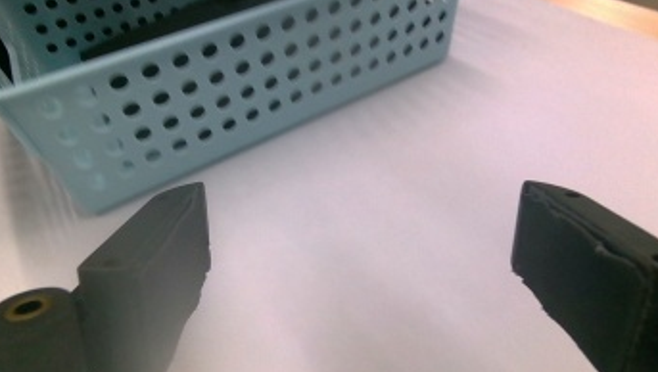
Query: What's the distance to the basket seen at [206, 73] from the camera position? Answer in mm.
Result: 209 mm
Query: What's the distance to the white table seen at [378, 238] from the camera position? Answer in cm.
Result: 20.5 cm
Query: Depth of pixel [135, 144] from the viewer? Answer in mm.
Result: 213 mm
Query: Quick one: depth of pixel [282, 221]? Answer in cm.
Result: 21.7 cm
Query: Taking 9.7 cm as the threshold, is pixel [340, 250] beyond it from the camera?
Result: yes
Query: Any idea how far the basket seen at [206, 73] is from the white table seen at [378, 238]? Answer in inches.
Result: 4.7 in
